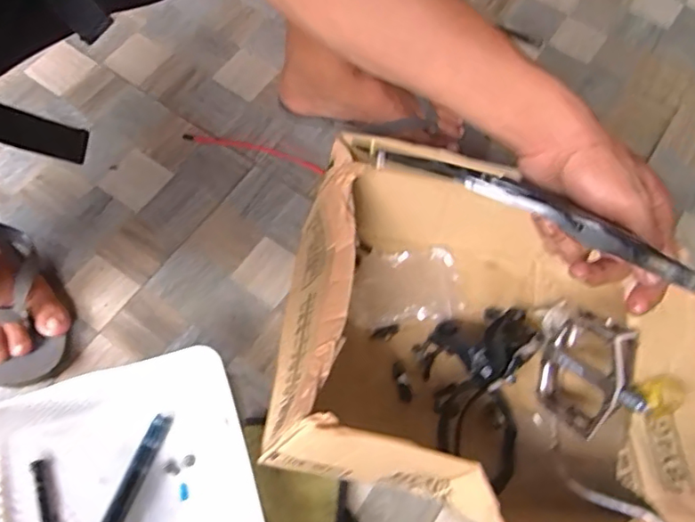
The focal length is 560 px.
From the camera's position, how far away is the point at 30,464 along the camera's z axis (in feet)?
1.790

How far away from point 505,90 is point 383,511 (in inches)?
15.79

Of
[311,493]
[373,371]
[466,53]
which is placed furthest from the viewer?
[373,371]

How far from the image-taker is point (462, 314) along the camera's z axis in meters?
0.609

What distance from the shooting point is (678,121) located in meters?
0.747

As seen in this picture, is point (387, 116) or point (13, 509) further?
point (387, 116)

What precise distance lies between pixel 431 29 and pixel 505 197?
0.404 ft

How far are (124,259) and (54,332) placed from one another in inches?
4.18

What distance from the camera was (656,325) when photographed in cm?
52.0

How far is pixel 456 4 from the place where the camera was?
0.357 m

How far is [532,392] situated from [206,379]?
1.097 feet

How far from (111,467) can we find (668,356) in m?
0.544

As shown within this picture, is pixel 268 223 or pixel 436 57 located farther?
pixel 268 223

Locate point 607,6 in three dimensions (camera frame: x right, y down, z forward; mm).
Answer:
(387, -378, 827)

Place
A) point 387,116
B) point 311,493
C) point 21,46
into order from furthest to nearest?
point 387,116
point 311,493
point 21,46

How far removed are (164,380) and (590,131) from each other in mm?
433

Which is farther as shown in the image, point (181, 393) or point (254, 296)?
point (254, 296)

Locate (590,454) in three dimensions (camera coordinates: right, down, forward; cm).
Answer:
(24.4, 19.4, 54.5)

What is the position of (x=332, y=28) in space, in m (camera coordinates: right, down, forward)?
(-0.010, -0.152, 0.371)

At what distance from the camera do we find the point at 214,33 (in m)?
0.779

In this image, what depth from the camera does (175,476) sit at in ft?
1.805

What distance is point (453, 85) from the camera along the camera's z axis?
0.380 m

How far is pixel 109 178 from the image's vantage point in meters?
0.690
